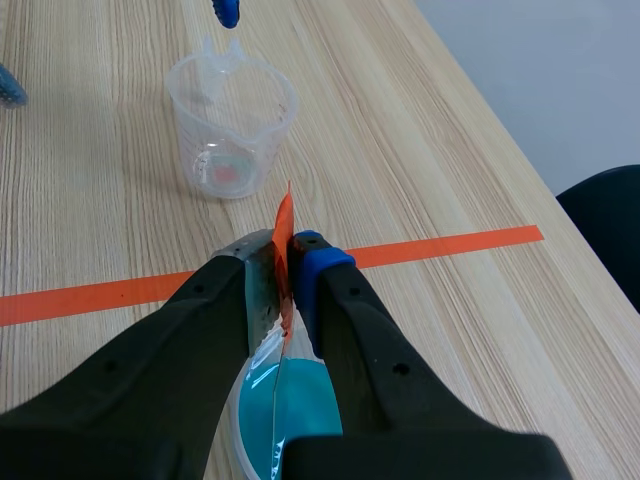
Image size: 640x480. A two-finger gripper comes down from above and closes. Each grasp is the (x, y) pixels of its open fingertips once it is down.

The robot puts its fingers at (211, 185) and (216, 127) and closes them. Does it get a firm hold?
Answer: Yes

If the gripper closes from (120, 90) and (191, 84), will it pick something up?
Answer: No

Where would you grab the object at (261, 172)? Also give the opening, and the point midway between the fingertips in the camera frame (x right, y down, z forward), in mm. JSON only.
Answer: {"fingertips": [[155, 121], [249, 85]], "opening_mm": 90, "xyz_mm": [-95, -108, 310]}

